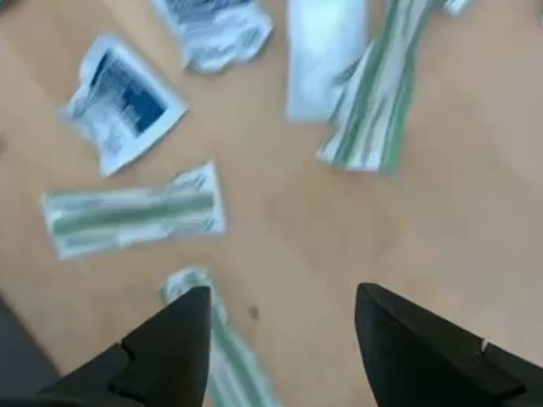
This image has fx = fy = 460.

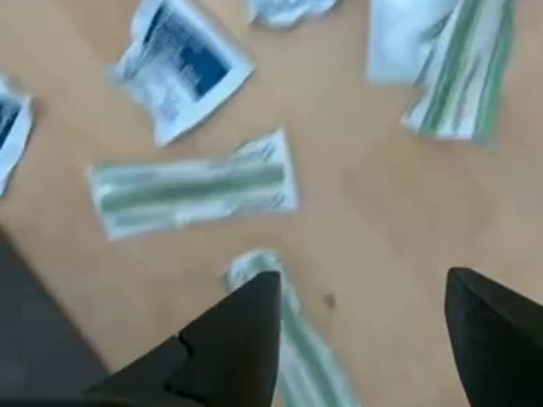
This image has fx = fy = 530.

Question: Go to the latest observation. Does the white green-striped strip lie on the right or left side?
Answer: left

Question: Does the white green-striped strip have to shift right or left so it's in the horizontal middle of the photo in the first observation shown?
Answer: right

